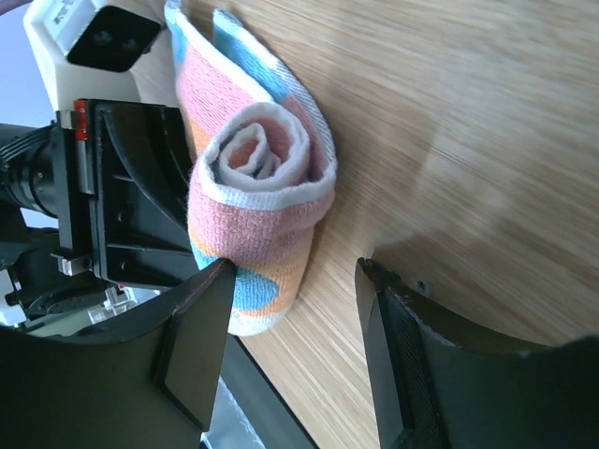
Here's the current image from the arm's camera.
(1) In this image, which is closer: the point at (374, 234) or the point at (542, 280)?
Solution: The point at (542, 280) is closer.
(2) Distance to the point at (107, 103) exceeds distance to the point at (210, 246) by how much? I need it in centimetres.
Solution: Around 4.2 centimetres deeper.
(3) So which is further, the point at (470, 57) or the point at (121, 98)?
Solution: That would be the point at (121, 98).
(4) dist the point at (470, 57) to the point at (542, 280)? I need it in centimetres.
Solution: About 6.0 centimetres apart.
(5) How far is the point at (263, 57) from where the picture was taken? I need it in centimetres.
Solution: Approximately 15.2 centimetres.
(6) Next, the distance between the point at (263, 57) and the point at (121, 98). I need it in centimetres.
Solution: approx 11.8 centimetres
